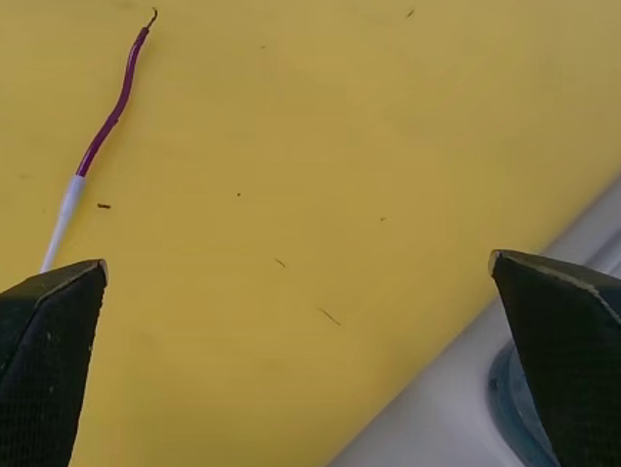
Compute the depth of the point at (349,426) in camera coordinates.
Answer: 7.2 inches
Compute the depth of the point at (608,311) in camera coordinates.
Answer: 3.0 inches
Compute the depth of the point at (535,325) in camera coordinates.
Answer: 3.7 inches
